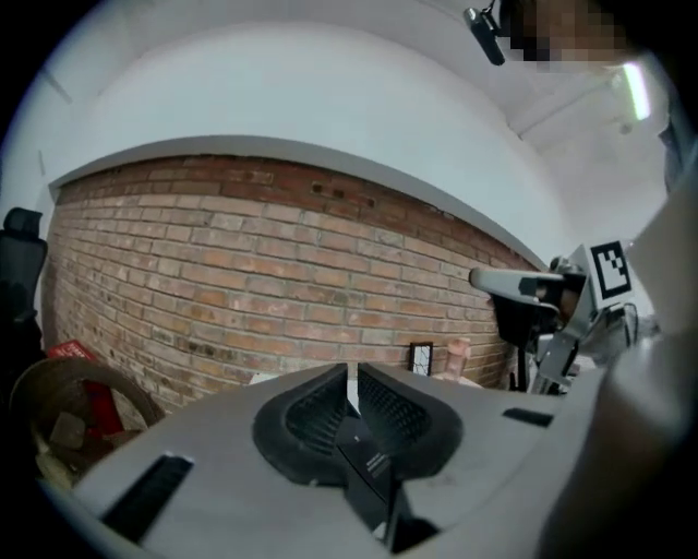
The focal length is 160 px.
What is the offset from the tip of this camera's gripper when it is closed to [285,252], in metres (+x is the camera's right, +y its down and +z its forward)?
(-0.206, -0.135, 0.363)

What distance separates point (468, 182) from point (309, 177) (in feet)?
2.000

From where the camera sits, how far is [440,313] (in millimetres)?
602

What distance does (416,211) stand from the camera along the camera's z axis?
1.949 feet

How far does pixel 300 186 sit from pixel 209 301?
467mm

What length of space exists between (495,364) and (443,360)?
480mm

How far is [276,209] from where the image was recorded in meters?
0.470

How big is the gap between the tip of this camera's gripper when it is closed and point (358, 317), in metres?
0.416

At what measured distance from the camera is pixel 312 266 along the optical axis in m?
0.492

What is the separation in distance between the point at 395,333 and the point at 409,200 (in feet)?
1.668

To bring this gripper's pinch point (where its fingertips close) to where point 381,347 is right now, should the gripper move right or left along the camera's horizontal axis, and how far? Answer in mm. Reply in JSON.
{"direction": "right", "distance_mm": 96}

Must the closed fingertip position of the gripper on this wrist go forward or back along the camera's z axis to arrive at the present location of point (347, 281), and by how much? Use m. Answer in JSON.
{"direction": "forward", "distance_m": 0.407}

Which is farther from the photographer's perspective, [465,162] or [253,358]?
[465,162]

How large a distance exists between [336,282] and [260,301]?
0.238 meters

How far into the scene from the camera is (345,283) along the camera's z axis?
0.514 metres

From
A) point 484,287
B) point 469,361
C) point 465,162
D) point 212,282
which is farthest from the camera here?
point 469,361

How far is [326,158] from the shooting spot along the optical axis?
425 millimetres

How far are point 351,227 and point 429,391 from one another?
517 mm

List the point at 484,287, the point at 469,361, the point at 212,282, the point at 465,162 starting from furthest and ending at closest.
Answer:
the point at 469,361 > the point at 465,162 > the point at 212,282 > the point at 484,287

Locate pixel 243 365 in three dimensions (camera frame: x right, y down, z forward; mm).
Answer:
(-329, 262, 420)

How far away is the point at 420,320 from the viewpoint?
1.895ft

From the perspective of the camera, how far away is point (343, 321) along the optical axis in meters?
0.507

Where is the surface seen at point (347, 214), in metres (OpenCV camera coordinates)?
(-0.011, -0.218, 0.526)

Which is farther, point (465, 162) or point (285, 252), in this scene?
point (465, 162)

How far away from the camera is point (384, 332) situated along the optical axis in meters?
0.540

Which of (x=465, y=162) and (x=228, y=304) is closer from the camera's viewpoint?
(x=228, y=304)

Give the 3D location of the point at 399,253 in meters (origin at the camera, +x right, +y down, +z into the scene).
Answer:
(0.174, -0.093, 0.567)
